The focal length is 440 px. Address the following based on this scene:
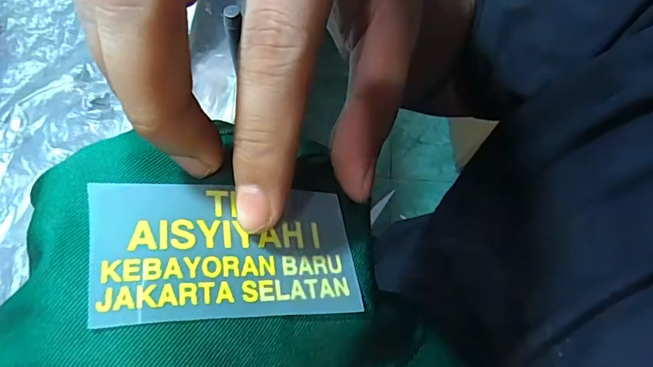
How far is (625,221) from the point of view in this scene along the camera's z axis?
8.05 inches

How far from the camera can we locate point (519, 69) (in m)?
0.294

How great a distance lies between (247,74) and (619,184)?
0.613 feet

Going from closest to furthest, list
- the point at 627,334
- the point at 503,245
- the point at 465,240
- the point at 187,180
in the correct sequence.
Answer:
the point at 187,180, the point at 627,334, the point at 503,245, the point at 465,240

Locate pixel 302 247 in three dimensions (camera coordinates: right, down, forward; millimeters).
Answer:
(-7, 18, 124)

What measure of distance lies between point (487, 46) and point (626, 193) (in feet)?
0.465

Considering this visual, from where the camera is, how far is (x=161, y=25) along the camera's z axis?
89 millimetres

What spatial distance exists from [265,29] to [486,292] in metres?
0.221

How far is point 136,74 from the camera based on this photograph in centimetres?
9.1

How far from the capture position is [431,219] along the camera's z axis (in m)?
0.363

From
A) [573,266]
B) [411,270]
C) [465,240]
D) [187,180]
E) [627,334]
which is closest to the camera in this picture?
[187,180]

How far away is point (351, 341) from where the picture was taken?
123 mm

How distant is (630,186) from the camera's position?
0.680 feet

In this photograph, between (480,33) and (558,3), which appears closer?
(558,3)

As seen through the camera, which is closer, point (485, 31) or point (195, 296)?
point (195, 296)

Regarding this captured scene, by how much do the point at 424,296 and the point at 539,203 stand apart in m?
0.114

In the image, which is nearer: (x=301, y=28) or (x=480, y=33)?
(x=301, y=28)

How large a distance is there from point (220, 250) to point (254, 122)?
0.113 ft

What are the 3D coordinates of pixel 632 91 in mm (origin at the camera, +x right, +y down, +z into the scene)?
(141, -43, 217)

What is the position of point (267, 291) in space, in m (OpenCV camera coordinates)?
(-0.015, 0.028, 0.114)

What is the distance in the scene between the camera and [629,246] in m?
0.199

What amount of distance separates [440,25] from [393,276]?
0.202m

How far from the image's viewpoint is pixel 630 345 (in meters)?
0.195
